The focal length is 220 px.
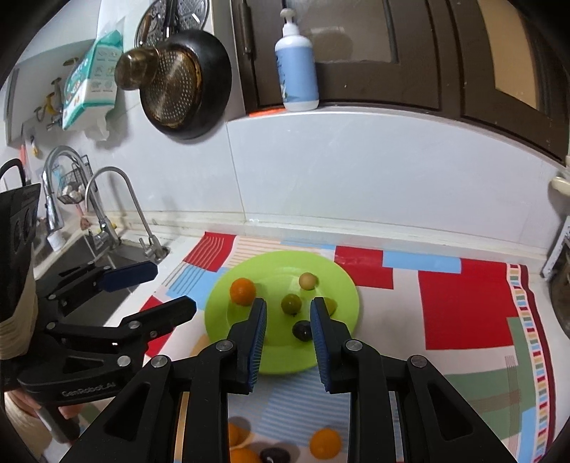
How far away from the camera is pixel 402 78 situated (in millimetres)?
248

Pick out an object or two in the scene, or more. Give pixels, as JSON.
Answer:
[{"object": "dark fruit", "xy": [274, 455]}]

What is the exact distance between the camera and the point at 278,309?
0.303 metres

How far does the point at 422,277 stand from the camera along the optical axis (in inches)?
12.42

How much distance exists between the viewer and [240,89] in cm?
33.4

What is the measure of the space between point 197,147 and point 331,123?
0.846 feet

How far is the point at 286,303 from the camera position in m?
0.287

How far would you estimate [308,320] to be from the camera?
28.4cm

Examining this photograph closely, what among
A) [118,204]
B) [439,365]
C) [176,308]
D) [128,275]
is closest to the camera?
[176,308]

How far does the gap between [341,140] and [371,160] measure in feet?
0.177

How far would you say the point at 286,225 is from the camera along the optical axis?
1.356 feet

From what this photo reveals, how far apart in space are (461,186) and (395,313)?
23.0 cm

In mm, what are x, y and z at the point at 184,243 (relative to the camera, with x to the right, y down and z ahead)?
(-251, -4, 486)

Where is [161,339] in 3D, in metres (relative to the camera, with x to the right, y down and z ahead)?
(-0.193, 0.144, 0.273)

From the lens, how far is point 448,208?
0.293 meters

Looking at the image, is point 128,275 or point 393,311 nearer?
point 128,275

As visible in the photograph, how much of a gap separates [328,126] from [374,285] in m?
0.253

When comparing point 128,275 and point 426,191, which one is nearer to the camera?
point 128,275
